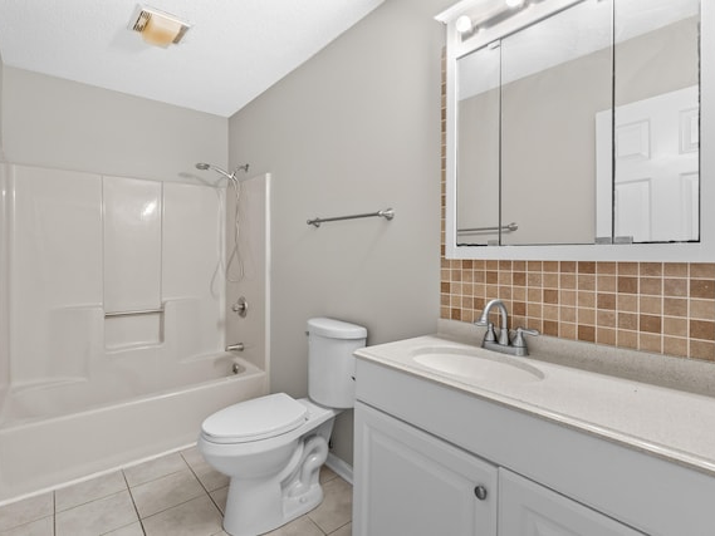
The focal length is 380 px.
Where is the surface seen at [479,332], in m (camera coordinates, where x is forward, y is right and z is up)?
(1.40, 0.44, -0.23)

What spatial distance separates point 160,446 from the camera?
218 cm

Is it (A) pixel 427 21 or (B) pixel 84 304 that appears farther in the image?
(B) pixel 84 304

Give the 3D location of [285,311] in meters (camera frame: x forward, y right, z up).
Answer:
(2.43, -0.46, -0.28)

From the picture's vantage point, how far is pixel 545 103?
1241mm

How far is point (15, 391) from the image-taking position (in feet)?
7.12

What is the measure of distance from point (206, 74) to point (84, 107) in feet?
2.94

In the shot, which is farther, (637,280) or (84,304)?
(84,304)

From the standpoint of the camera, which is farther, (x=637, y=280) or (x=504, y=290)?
(x=504, y=290)

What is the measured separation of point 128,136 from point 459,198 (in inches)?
97.0

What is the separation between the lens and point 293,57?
7.24 feet

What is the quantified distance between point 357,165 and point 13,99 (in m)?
2.20

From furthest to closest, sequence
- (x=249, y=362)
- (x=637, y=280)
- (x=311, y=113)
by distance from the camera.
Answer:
1. (x=249, y=362)
2. (x=311, y=113)
3. (x=637, y=280)

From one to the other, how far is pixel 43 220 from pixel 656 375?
3.11m

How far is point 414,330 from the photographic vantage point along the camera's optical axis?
165cm

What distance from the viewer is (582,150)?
3.78ft

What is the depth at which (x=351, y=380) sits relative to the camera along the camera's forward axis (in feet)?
5.91

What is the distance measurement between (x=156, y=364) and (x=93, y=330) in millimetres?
475

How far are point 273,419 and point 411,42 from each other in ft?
5.71

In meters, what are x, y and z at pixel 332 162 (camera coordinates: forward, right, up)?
(2.07, -0.14, 0.57)

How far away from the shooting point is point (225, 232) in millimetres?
3091

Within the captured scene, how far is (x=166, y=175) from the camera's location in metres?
2.86

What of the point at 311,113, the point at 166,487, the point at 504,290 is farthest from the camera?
the point at 311,113
